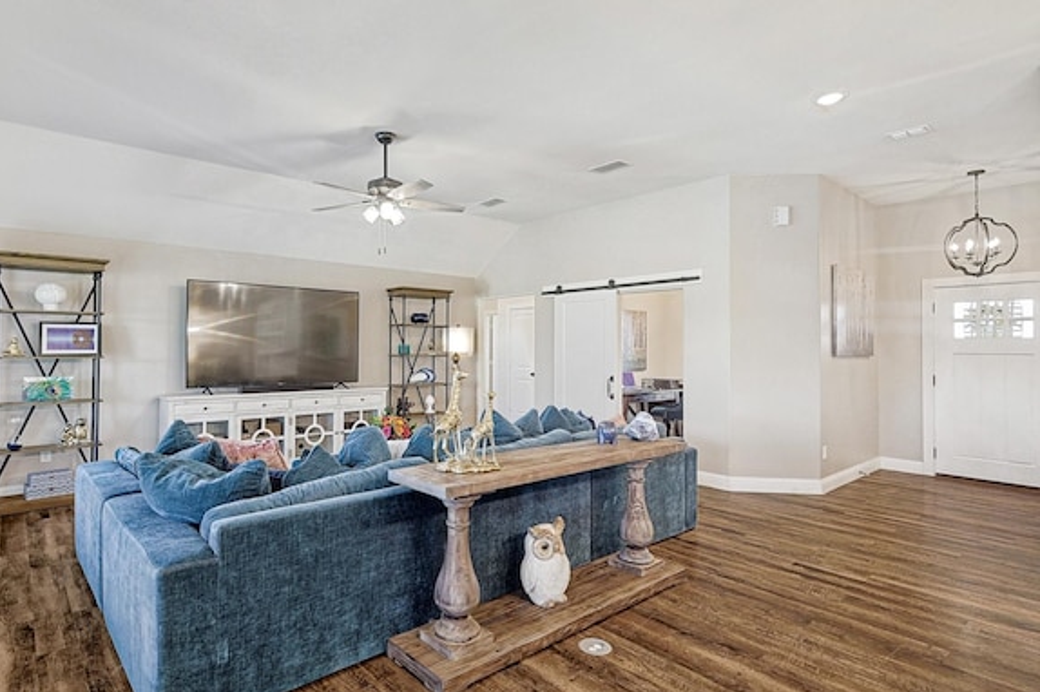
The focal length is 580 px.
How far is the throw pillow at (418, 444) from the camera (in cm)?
297.9
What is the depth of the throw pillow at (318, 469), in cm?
260.0
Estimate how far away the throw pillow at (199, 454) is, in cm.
274.2
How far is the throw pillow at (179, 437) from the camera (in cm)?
323.2
